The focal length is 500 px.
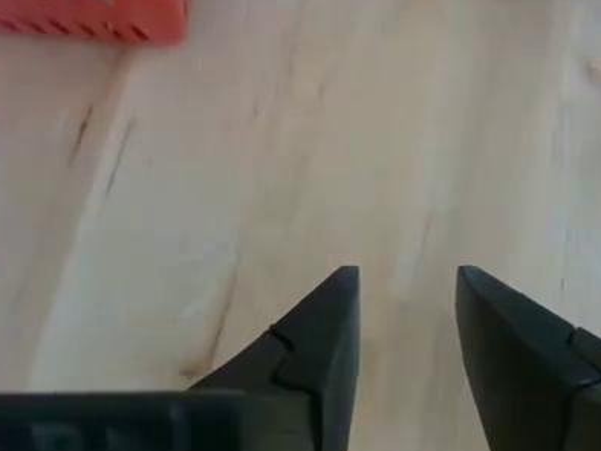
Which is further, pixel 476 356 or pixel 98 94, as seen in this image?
pixel 98 94

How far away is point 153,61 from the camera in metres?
0.156

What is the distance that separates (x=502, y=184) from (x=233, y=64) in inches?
3.56

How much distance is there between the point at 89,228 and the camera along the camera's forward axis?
149 millimetres

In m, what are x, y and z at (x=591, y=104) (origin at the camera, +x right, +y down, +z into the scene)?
(0.095, -0.040, 0.151)

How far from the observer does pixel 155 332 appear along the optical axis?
144mm

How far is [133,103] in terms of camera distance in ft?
0.505

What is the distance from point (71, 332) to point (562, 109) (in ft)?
0.524

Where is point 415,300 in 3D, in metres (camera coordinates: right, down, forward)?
(0.033, 0.022, 0.143)

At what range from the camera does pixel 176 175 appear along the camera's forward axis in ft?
0.493

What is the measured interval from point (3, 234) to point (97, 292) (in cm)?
3.0

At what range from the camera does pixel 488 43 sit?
15.5 centimetres

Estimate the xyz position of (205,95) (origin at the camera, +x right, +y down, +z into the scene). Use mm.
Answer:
(-28, -39, 154)

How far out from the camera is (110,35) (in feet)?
0.502

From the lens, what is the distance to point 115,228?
148 mm

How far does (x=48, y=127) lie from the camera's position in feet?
0.503

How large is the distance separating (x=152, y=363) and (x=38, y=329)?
0.031m

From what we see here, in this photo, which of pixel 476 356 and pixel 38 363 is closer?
pixel 476 356

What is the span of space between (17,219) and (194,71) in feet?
0.211

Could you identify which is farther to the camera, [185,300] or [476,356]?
[185,300]

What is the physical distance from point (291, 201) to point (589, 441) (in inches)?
4.15
